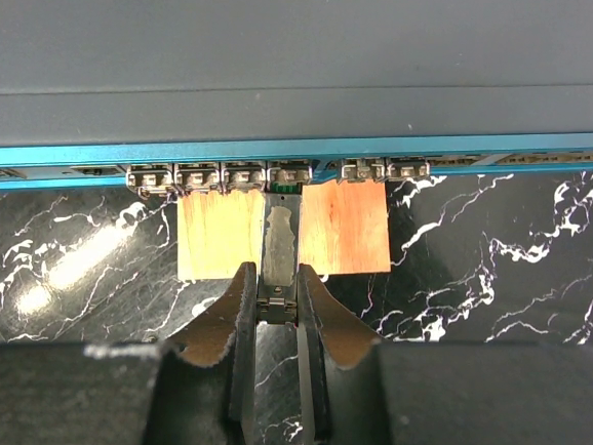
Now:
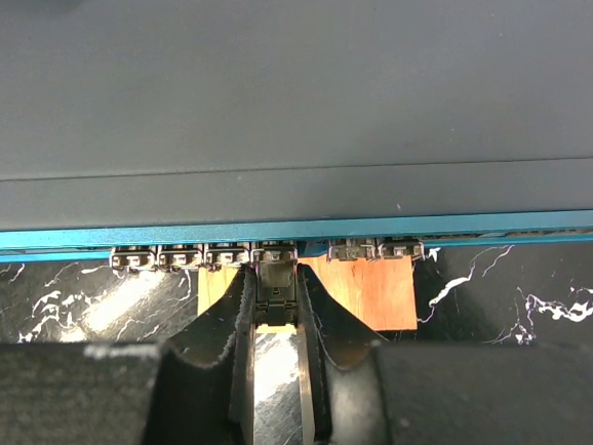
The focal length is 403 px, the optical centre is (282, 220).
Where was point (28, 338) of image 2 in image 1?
[0, 289]
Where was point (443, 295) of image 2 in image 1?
[415, 240]
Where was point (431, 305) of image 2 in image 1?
[403, 249]
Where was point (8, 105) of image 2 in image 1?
[6, 13]
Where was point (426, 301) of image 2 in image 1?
[399, 246]
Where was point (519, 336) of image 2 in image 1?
[482, 277]
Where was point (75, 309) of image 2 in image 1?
[49, 257]
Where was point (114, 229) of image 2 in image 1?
[132, 145]
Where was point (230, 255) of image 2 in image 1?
[246, 174]
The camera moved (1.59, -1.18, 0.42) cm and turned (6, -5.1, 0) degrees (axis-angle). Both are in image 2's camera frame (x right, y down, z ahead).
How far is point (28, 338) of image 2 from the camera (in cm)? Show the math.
Same point in image 1: (0, 289)
Lens distortion: small
Without the rotation = (0, 289) rotated by (-6, 5.1, 0) degrees = (45, 328)
Disparity in x = 45 - 28 = 17 px
Pixels from centre = 45 - 282 = -237 px
Depth = (focal length * move right - pixels from centre * move ahead) / disparity = (403 * 1.59 - (-237) * 0.42) / 17 = (640.77 - (-99.54)) / 17 = 740.31 / 17 = 43.5 cm
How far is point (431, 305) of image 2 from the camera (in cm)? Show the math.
Same point in image 1: (403, 249)
Lens distortion: small
Without the rotation = (403, 249) rotated by (-6, 5.1, 0) degrees = (445, 294)
Disparity in x = 445 - 431 = 14 px
Pixels from centre = 445 - 282 = 163 px
Depth = (focal length * move right - pixels from centre * move ahead) / disparity = (403 * 1.59 - 163 * 0.42) / 14 = (640.77 - 68.46) / 14 = 572.31 / 14 = 40.9 cm
